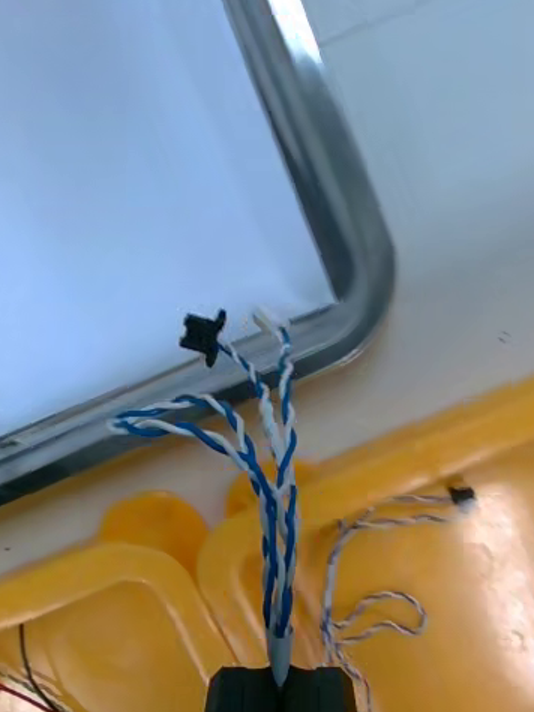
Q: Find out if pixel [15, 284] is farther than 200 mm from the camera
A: yes
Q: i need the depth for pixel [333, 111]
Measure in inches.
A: 8 in or so.
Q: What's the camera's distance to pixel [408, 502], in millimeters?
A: That's 268 mm.
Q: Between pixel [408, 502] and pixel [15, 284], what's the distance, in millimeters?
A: 198 mm
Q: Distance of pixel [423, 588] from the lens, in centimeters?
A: Approximately 28 cm.
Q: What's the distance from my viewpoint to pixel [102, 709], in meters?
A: I'd estimate 0.29 m.
